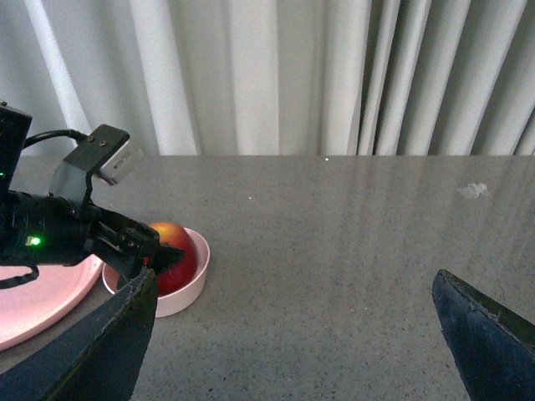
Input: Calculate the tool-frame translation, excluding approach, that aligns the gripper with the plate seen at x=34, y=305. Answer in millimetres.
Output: Left 275 millimetres; down 219 millimetres.
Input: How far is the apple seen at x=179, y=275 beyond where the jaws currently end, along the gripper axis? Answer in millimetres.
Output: 206 millimetres.
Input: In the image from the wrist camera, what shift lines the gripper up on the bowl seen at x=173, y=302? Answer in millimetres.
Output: Left 110 millimetres; down 201 millimetres.
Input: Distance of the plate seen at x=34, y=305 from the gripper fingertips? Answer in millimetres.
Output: 401 millimetres.
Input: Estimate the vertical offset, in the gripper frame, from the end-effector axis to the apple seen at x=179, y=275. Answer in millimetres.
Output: Down 185 millimetres.
